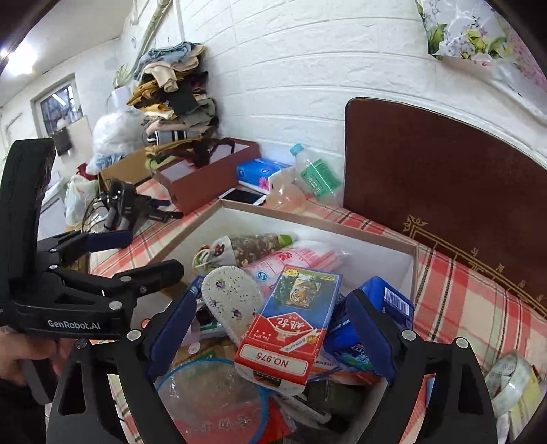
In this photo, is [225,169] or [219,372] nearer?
[219,372]

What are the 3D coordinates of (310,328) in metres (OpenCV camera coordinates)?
(0.029, 0.070, 0.143)

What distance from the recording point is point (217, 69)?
0.509 metres

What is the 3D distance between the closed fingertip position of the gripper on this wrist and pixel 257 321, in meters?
0.048

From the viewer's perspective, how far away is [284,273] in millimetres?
197

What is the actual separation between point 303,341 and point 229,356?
70mm

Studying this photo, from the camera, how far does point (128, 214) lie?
43.9 centimetres

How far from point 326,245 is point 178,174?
50.5cm

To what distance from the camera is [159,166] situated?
59.5 centimetres

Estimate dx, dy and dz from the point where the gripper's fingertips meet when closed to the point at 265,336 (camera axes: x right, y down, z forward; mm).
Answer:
(-6, 42, 18)

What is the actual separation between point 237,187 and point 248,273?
0.426 m

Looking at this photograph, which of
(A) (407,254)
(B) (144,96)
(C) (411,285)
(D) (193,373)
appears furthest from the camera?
(B) (144,96)

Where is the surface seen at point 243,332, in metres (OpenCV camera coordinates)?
(-0.025, 0.085, 0.166)

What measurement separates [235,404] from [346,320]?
0.106 metres

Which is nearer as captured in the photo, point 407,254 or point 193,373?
point 193,373

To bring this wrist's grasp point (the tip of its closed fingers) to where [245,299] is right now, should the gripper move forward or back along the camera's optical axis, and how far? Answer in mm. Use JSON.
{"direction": "forward", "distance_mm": 59}

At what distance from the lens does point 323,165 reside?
1.486 feet

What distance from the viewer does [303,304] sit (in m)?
0.164

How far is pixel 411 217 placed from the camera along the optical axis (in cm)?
34.8

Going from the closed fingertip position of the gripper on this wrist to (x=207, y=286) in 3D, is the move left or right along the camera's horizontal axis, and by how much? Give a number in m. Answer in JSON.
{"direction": "left", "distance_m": 0.059}

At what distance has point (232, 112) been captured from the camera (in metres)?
0.589

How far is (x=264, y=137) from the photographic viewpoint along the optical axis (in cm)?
56.0

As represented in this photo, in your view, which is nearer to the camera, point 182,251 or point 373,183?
point 182,251

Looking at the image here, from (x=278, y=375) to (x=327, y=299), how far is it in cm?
7.3

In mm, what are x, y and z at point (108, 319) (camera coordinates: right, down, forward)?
(-74, 39, 68)

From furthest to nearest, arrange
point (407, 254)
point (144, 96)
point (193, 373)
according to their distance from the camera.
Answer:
1. point (144, 96)
2. point (407, 254)
3. point (193, 373)

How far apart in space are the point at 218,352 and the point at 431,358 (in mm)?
168
